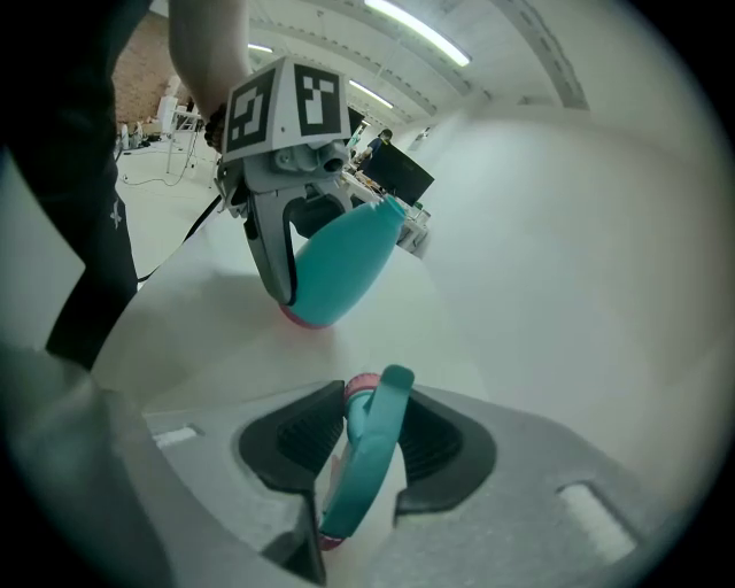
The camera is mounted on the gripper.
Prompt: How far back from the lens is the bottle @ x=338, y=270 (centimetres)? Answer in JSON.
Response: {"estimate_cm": 13.5}

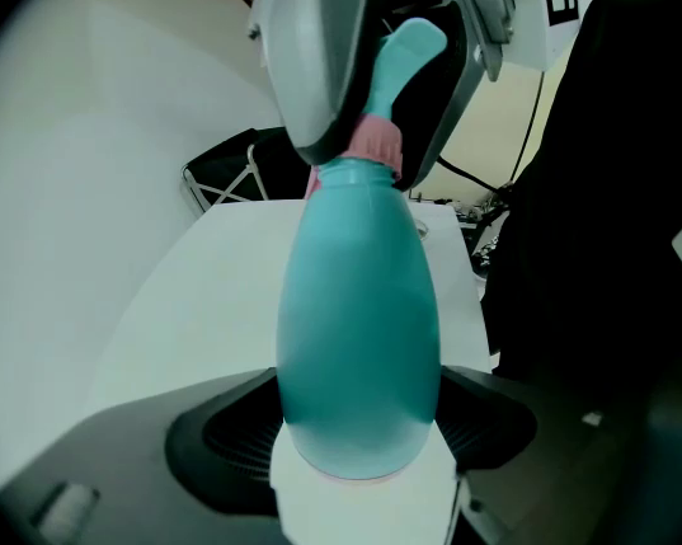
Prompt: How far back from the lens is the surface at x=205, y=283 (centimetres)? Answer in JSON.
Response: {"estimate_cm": 28.9}

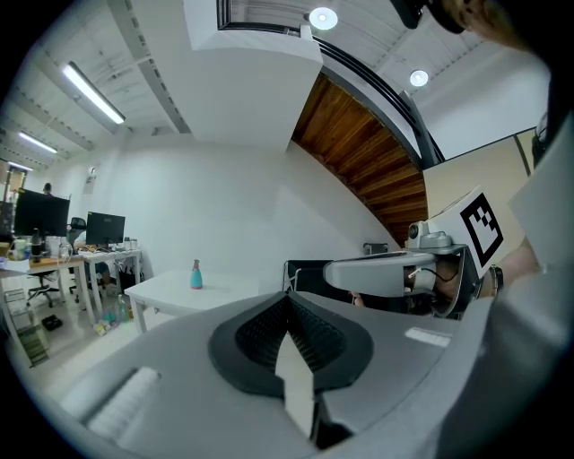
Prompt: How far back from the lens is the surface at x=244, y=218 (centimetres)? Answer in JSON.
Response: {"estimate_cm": 182.2}

